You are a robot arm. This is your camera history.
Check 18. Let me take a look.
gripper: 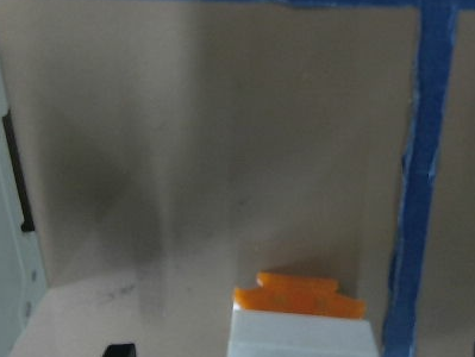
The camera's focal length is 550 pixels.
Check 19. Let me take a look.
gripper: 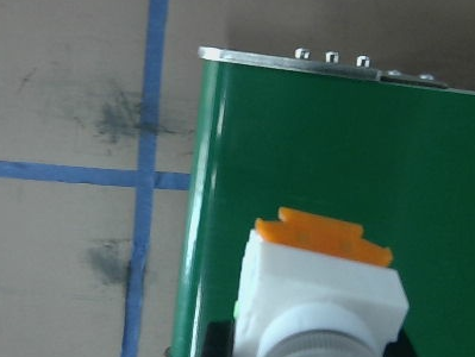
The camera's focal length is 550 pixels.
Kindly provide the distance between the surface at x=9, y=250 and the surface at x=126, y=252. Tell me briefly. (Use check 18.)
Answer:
33 millimetres or so.
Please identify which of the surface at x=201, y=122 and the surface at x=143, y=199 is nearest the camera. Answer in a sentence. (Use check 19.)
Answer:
The surface at x=201, y=122 is nearer the lens.
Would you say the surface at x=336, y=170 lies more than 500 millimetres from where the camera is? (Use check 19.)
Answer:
no
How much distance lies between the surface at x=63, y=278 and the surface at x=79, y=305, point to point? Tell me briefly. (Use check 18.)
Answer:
About 10 millimetres.
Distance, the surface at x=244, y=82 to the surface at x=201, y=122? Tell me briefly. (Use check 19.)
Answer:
Roughly 27 millimetres in a straight line.
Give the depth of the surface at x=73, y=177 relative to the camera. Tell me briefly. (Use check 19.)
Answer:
327 millimetres or so.
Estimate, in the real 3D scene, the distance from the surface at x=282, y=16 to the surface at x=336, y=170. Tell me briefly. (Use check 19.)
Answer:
Just about 102 millimetres.
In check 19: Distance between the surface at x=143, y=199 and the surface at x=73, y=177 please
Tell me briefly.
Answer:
approx 43 millimetres
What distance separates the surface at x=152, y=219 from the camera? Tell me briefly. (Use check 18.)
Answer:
163 millimetres, roughly.
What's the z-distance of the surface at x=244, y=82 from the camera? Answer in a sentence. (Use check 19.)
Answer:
I'd estimate 247 millimetres.
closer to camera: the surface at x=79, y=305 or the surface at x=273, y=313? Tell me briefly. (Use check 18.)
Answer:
The surface at x=273, y=313, I think.
